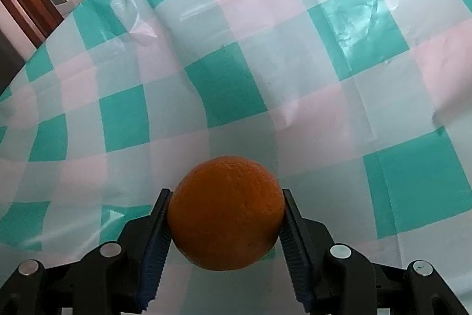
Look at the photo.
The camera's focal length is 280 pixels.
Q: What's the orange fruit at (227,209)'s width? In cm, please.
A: 4.1
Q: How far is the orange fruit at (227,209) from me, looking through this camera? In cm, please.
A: 9.3
